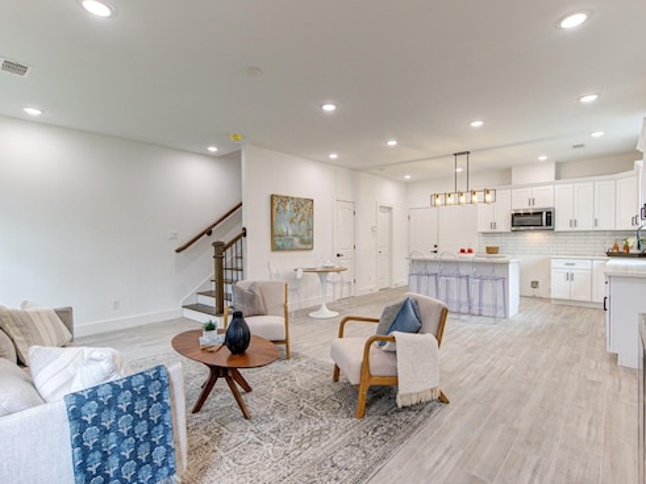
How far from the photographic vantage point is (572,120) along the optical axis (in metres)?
4.09

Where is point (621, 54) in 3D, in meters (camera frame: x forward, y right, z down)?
(2.59, 2.43, -1.52)

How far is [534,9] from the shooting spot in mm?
2098

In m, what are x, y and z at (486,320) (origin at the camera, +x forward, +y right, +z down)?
(5.08, 2.55, 1.21)

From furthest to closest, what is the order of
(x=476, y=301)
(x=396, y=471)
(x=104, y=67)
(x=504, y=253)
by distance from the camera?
(x=504, y=253) > (x=476, y=301) > (x=104, y=67) > (x=396, y=471)

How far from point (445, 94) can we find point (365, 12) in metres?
1.57

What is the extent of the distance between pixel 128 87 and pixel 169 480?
3.35 metres

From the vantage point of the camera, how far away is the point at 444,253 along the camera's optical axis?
25.3 feet

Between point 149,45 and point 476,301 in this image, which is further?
point 476,301

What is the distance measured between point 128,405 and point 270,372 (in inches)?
75.4

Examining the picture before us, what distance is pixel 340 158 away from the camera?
246 inches

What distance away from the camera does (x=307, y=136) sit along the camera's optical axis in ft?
16.0

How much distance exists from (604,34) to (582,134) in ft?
9.48

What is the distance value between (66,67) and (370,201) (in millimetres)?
5877

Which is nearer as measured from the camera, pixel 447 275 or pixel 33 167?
pixel 33 167

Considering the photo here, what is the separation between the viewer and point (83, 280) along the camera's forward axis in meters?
4.75

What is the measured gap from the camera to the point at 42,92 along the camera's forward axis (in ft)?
11.4

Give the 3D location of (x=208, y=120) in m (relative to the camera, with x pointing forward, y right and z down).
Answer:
(4.25, -1.42, -1.53)

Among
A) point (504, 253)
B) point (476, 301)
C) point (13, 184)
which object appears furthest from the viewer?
point (504, 253)

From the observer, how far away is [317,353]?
12.5 feet

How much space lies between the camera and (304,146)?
5.44m

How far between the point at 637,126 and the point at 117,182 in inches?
290

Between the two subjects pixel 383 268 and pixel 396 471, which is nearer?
pixel 396 471
